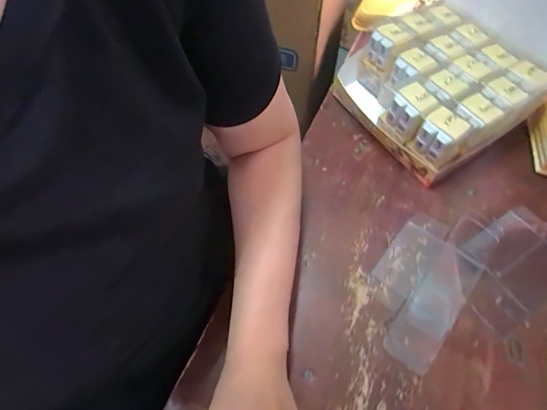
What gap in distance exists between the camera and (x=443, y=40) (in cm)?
46.2

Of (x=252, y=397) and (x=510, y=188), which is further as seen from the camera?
(x=510, y=188)

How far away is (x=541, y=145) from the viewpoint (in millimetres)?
457

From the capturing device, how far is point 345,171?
18.28 inches

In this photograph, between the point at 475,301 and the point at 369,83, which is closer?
the point at 475,301

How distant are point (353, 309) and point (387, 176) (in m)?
0.18

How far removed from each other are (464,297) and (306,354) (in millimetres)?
180

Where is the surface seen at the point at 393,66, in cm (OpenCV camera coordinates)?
(16.2, -18.6, 47.5)

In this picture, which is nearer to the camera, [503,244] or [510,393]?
[510,393]

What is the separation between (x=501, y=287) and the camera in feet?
1.27

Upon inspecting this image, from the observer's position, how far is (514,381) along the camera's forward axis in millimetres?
342

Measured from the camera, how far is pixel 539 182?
1.422 ft

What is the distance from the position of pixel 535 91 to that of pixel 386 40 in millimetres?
189

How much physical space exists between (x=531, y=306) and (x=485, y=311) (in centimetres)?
4.7

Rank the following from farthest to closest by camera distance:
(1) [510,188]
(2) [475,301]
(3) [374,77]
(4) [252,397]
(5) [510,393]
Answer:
(3) [374,77] → (1) [510,188] → (2) [475,301] → (5) [510,393] → (4) [252,397]

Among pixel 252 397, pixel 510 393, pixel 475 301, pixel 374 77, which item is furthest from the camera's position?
pixel 374 77

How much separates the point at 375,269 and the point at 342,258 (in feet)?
0.12

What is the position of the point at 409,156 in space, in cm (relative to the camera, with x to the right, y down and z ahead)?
(17.1, -6.2, 44.8)

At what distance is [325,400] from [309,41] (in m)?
0.53

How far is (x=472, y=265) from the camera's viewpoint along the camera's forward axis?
1.299 feet

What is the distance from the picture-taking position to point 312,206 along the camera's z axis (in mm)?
450

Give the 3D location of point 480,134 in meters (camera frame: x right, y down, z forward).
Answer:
(0.235, -0.080, 0.400)

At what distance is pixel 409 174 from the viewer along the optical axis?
1.527 feet
